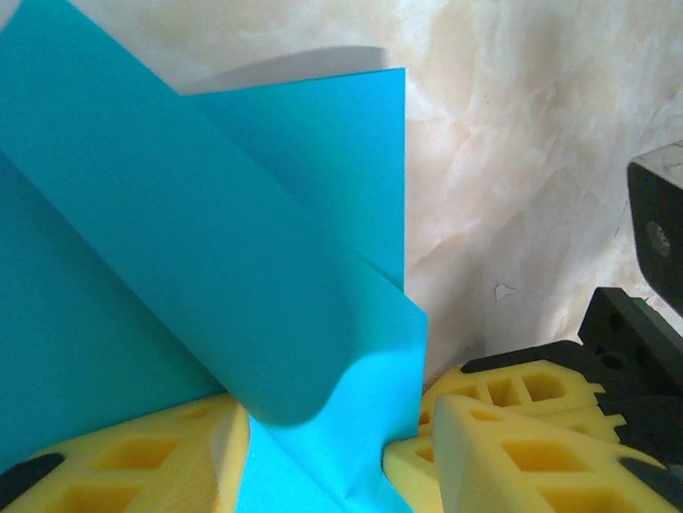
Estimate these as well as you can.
pixel (431,28) camera depth	9.7 centimetres
Euclidean distance pixel (267,138) to pixel (32,262)	4.2 centimetres
pixel (267,138) camera range	7.7 centimetres
pixel (567,279) distance to camera	19.8 centimetres
farthest of pixel (613,79) and pixel (32,262)	pixel (613,79)
